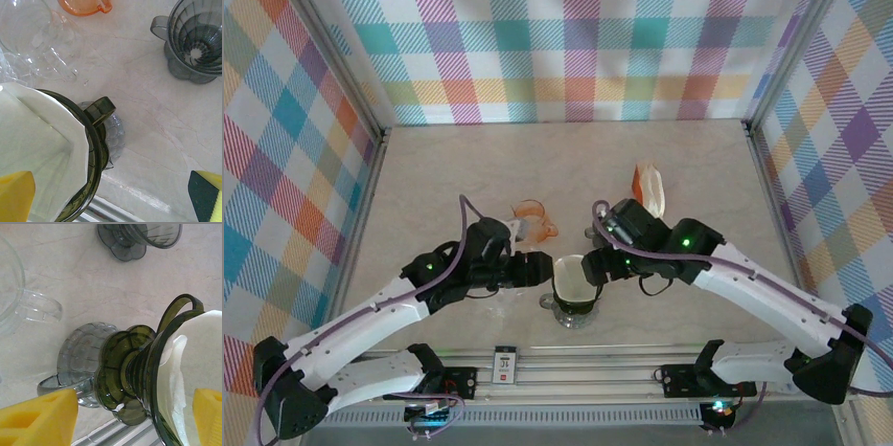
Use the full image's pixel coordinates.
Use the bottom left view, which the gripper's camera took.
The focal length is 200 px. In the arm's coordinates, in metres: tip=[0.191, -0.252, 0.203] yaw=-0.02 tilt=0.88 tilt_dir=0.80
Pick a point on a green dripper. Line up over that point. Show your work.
Green dripper: at (126, 373)
Where the gripper would land: (33, 371)
Error right in the picture ~ 0.056 m
Error up in the picture ~ 0.001 m
Picture right, in the arm's axes = (cos(yaw), sin(yaw)) = (cos(-0.02), sin(-0.02)) = (1.000, -0.020)
Picture up, in the arm's axes = (-sin(yaw), cos(yaw)) = (0.020, 1.000)
Move = error right * picture right + error up * picture up = 0.056 * (1.000, -0.020) + 0.001 * (0.020, 1.000) = (0.056, 0.000) m
New position = tip + move = (0.191, -0.252) + (0.056, 0.000) = (0.247, -0.252) m
Distance to move = sqrt(0.056**2 + 0.000**2) = 0.056 m
Lined up before the move (within 0.02 m)? 0.056 >= 0.02, so no
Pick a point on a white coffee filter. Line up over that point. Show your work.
White coffee filter: at (214, 353)
Where the gripper would land: (33, 371)
Error right in the picture ~ 0.084 m
Error up in the picture ~ 0.020 m
Picture right, in the arm's axes = (cos(yaw), sin(yaw)) = (cos(-0.02), sin(-0.02)) = (1.000, -0.020)
Picture up, in the arm's axes = (-sin(yaw), cos(yaw)) = (0.020, 1.000)
Move = error right * picture right + error up * picture up = 0.084 * (1.000, -0.020) + 0.020 * (0.020, 1.000) = (0.084, 0.018) m
New position = tip + move = (0.191, -0.252) + (0.084, 0.018) = (0.275, -0.234) m
Distance to move = sqrt(0.084**2 + 0.018**2) = 0.086 m
Lined up before the move (within 0.02 m)? 0.086 >= 0.02, so no
